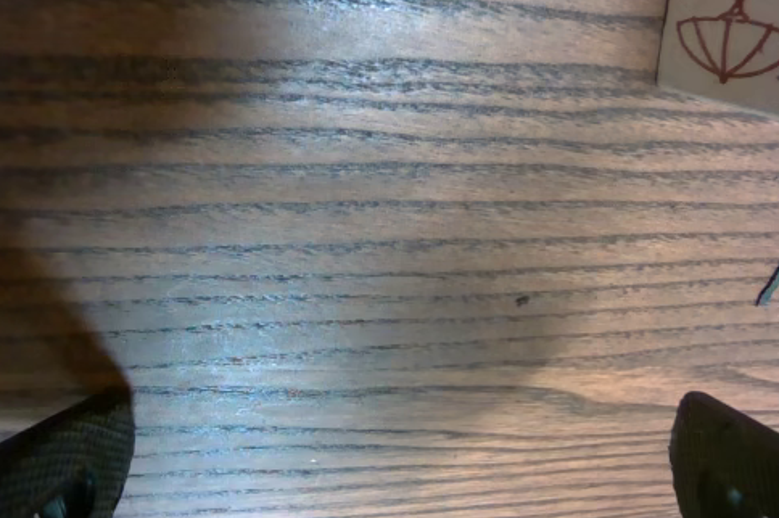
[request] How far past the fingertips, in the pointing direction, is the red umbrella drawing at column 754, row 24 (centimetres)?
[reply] Estimated 1.4 cm.
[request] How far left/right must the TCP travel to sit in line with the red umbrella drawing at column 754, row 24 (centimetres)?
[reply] Best guess: 5.5 cm to the right.
